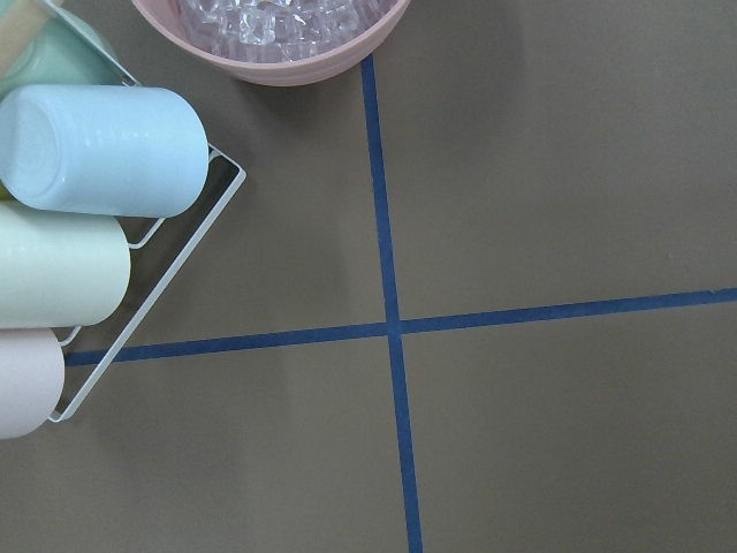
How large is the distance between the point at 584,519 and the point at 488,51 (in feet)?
1.14

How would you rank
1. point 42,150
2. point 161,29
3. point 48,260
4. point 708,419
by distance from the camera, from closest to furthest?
point 42,150, point 48,260, point 161,29, point 708,419

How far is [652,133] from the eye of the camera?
39.7cm

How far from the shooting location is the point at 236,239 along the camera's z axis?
39.6 cm

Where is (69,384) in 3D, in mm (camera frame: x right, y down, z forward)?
(-218, 76, 390)

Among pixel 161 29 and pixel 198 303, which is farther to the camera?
pixel 198 303

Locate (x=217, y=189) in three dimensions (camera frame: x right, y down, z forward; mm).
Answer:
(-112, -66, 394)

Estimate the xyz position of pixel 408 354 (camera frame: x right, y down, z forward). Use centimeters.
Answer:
(2.8, 5.4, 38.9)

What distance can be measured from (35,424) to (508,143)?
1.171ft

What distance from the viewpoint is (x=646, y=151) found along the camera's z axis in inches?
15.61

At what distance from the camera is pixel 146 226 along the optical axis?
0.39 meters

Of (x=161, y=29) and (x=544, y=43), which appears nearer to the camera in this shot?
(x=161, y=29)

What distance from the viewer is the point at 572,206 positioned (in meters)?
0.40

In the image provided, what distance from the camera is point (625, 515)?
0.38m

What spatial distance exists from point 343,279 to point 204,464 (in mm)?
167

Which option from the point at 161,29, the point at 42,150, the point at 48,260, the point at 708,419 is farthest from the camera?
the point at 708,419

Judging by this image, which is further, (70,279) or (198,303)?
(198,303)

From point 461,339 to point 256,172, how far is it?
0.20 meters

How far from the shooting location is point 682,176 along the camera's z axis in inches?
15.55

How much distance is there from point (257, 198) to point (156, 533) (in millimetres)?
253

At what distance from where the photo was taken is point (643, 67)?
1.315 ft

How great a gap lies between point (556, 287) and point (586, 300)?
2.3 cm

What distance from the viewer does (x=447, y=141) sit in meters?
0.40
